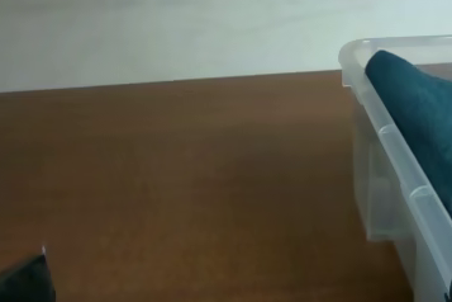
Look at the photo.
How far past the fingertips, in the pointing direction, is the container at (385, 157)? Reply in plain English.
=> Around 11.1 centimeters forward.
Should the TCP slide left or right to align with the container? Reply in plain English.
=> right
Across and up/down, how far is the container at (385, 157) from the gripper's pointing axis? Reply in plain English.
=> It's 6.7 centimeters right and 3.3 centimeters down.
